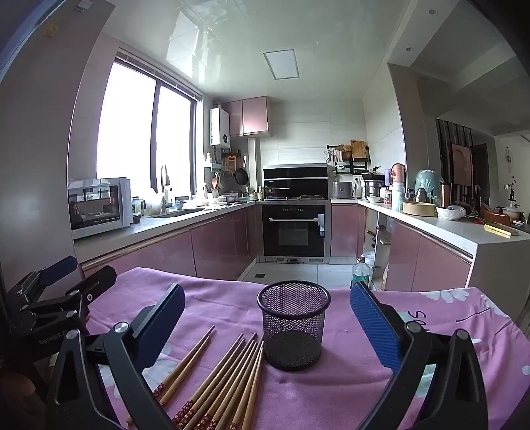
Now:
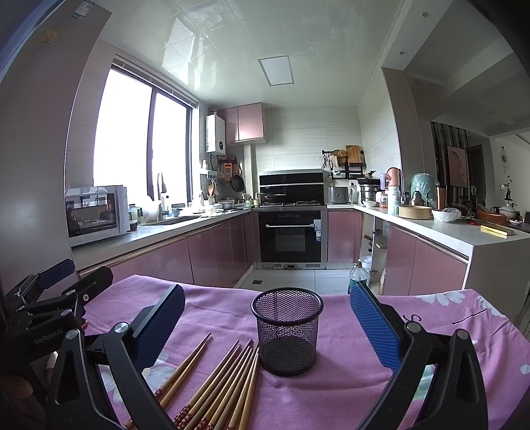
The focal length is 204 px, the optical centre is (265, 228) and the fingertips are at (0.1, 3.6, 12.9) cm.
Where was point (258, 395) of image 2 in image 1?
[262, 390]
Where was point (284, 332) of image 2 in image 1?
[290, 326]
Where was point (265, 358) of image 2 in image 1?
[269, 353]
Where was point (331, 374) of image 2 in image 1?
[336, 369]
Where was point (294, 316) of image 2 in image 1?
[300, 310]
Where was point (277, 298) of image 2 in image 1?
[283, 291]
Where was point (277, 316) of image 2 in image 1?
[282, 310]
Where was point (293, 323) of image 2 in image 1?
[299, 317]
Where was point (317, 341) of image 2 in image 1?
[323, 336]
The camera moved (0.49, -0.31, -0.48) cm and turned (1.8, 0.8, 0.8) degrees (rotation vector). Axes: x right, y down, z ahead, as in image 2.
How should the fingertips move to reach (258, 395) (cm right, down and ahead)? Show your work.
Match in image 1: (262, 390)
Lens distortion: too large to triangulate
Estimated depth: about 17.6 cm
Right of the camera: about -0.8 cm
Down from the camera: about 19.3 cm
From the fingertips = (right, down, depth) - fingertips = (-0.8, 19.3, 17.6) - (0.1, 3.6, 12.9) = (-0.9, 15.7, 4.7) cm
Would closing now pinch that exact spot? no
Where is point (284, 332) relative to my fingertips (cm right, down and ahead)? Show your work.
Match in image 1: (290, 326)
Lens distortion: too large to triangulate
Estimated depth: about 19.6 cm
Right of the camera: about 2.0 cm
Down from the camera: about 11.1 cm
From the fingertips = (right, down, depth) - fingertips = (2.0, 11.1, 19.6) - (0.1, 3.6, 12.9) = (1.9, 7.5, 6.7) cm
Would closing now pinch that exact spot? no
